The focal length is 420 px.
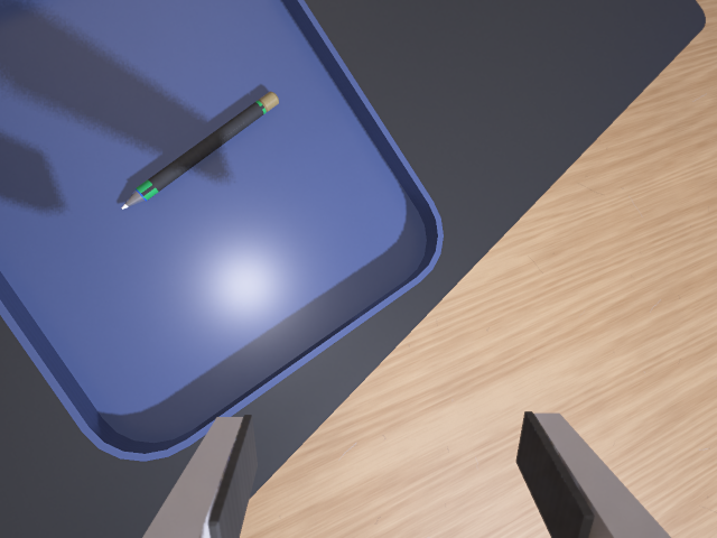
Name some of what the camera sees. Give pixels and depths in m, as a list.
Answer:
- pen (202,149): 0.203 m
- tray (211,240): 0.206 m

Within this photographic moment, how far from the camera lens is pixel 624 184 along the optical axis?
271mm

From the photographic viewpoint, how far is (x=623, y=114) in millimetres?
276

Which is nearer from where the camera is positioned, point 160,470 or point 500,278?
point 160,470

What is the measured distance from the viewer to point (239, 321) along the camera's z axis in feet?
0.67

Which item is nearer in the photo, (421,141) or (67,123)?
(67,123)

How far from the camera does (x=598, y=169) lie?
26.7 centimetres

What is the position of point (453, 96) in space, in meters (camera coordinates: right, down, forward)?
(0.056, -0.101, 0.248)

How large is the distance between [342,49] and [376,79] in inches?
0.97

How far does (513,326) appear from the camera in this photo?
24.2cm

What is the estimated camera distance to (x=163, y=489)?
193 mm

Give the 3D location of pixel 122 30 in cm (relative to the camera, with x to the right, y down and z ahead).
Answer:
(-11.6, -11.7, 20.7)

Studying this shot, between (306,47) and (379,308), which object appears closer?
(379,308)

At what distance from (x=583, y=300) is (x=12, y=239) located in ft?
0.98

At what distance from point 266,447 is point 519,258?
6.80 inches

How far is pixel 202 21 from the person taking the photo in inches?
8.52

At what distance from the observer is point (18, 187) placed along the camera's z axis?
19.0cm

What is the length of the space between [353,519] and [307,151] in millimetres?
189
